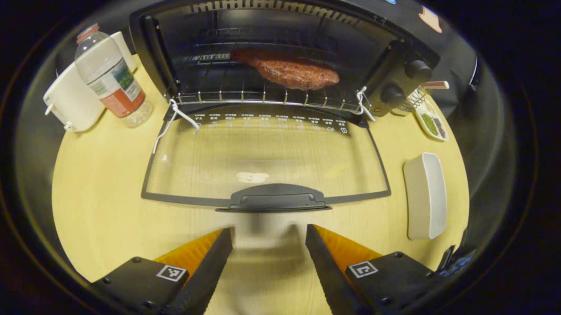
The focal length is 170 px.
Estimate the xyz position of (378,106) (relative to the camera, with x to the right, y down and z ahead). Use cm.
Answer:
(15.2, -8.6, 21.1)

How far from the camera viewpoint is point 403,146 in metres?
0.258

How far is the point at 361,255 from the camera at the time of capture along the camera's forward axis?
0.280ft

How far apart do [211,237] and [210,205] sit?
5.0 cm

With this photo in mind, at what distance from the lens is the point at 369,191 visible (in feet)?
0.650

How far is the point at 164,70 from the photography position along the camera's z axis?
129 millimetres

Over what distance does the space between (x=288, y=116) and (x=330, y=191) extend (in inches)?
5.08

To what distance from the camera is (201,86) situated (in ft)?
0.558

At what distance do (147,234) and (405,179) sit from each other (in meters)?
0.392

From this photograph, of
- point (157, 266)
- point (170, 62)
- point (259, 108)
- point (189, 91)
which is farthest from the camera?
point (259, 108)

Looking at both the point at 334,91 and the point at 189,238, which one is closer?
the point at 189,238

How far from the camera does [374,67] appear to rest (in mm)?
155

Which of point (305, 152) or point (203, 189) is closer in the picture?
point (203, 189)

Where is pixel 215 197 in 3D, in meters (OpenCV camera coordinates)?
(-0.072, 0.051, 0.170)

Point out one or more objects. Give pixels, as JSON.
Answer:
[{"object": "water bottle", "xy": [109, 79]}, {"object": "electric oven", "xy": [290, 45]}, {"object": "pale tray", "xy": [425, 195]}, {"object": "bare wooden table", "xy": [97, 211]}, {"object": "wire rack", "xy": [264, 99]}]

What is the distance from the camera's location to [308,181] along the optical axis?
0.194 meters

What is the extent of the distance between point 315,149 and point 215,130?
0.135 m

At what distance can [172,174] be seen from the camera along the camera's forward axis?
17.5 cm
